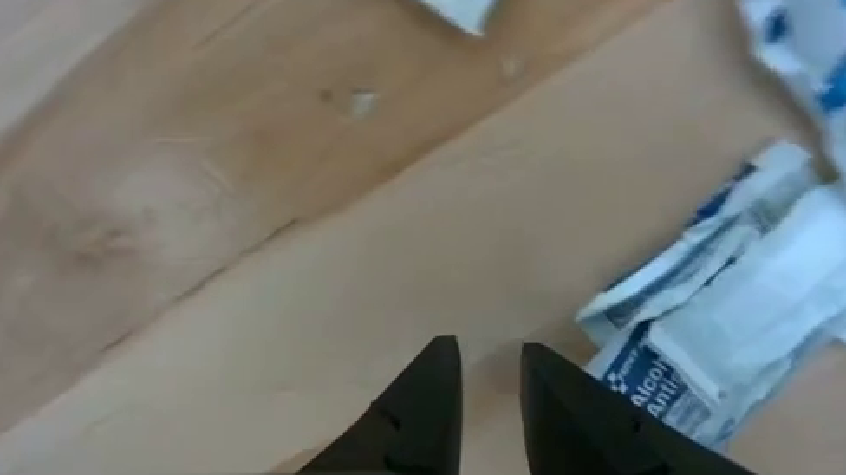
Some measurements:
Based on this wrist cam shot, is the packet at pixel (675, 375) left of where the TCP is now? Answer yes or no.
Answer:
No.
